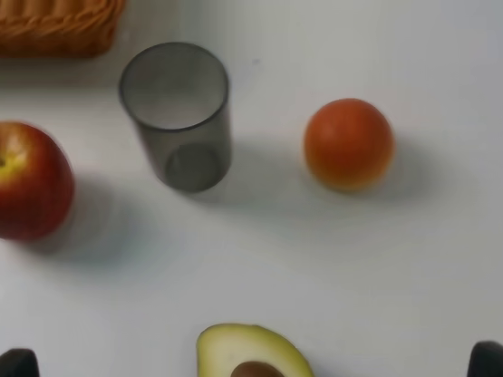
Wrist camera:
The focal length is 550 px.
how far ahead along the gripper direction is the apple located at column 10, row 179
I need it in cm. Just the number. 22.8
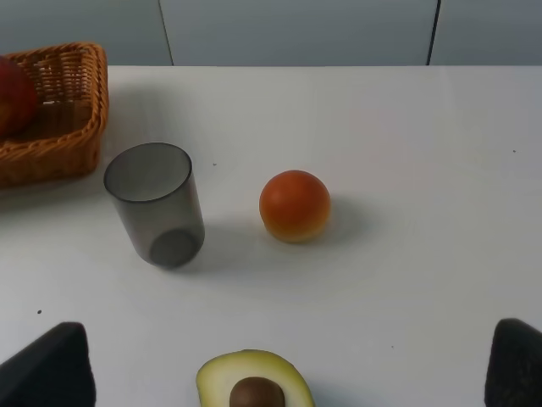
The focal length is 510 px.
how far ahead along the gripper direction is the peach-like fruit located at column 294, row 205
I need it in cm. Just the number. 30.3
